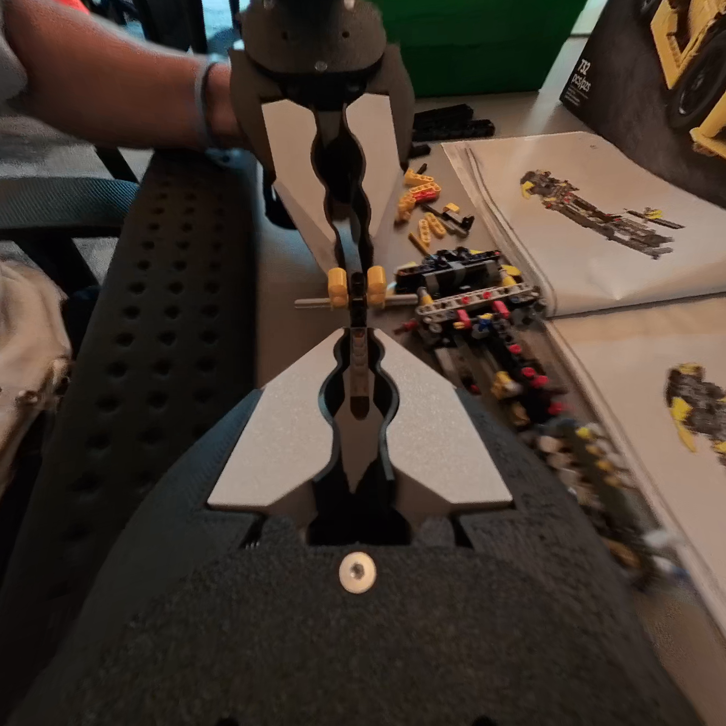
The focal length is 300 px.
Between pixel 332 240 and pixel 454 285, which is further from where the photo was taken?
pixel 454 285

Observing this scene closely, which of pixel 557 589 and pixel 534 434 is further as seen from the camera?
pixel 534 434

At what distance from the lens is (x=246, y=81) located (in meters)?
0.151

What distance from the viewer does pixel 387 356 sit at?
0.112 metres

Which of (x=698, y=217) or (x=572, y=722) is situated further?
(x=698, y=217)

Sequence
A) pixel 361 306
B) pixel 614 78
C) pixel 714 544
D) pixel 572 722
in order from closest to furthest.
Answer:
pixel 572 722 < pixel 361 306 < pixel 714 544 < pixel 614 78

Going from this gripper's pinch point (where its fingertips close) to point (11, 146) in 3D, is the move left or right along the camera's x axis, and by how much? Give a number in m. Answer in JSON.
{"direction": "left", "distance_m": 1.840}

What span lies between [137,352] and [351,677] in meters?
0.206

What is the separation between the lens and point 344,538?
16.3 cm

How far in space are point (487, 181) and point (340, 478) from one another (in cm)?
33.1

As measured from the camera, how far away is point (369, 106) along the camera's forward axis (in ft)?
0.512

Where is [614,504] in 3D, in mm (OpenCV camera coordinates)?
(121, 68, 147)

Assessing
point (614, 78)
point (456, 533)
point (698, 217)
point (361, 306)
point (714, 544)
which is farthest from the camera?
point (614, 78)

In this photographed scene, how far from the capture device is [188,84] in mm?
241

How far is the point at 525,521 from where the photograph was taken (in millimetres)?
60

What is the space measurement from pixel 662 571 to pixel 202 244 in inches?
13.25

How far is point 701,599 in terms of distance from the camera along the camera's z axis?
0.501 ft

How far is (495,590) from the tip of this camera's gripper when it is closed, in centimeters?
11.8

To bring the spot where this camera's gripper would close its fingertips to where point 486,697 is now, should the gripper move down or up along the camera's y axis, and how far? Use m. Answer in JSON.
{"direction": "down", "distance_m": 0.057}

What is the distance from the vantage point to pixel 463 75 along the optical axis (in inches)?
15.89

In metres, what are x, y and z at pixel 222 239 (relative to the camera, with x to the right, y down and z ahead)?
(-0.113, -0.099, 0.244)

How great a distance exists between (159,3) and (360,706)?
144.5 centimetres

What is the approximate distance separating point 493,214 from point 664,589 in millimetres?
296

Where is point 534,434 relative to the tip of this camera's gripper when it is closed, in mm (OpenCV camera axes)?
(93, 54, 11)

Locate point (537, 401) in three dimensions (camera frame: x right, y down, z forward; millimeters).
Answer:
(98, 21, 171)

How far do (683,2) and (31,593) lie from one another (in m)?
0.627

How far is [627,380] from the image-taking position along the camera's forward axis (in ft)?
0.682
